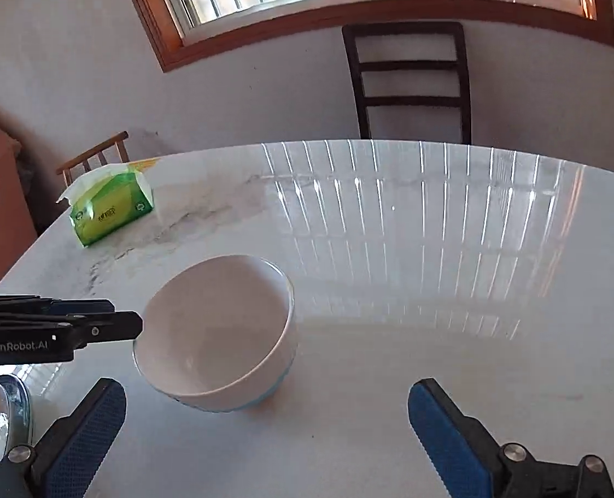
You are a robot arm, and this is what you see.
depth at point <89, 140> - 142.1 cm
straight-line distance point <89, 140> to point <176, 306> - 167.9 cm
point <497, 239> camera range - 28.5 cm
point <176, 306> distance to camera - 23.8 cm
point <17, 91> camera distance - 126.6 cm
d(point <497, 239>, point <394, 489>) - 23.5 cm
